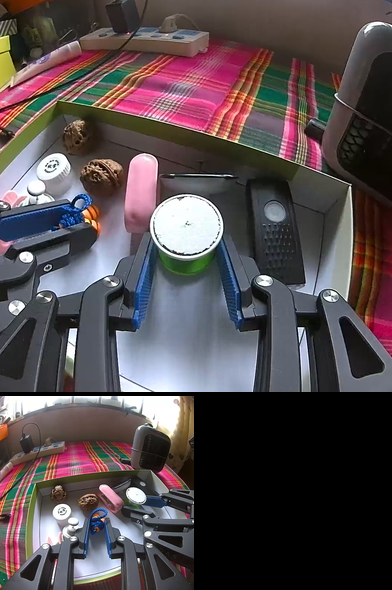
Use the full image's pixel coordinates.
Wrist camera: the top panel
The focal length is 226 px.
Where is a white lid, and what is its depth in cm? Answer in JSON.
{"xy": [185, 225], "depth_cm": 10.2}
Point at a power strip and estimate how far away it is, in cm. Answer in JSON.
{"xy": [146, 38], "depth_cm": 30.8}
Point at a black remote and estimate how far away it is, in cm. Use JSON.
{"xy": [276, 229], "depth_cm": 10.9}
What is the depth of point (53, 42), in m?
0.385
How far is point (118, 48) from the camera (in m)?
0.340
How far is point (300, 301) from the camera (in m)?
0.067
